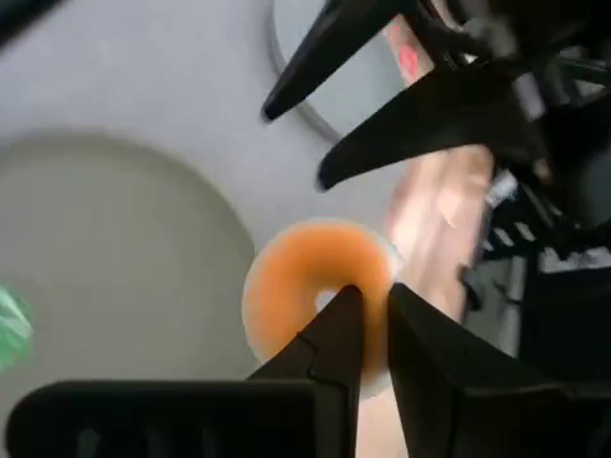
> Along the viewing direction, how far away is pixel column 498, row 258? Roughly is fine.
841 mm.
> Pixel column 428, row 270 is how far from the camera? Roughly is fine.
478 mm.
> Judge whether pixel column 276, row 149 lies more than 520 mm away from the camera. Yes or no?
No.
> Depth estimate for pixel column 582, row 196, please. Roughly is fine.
147 mm.
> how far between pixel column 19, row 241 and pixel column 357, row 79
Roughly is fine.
370 mm.
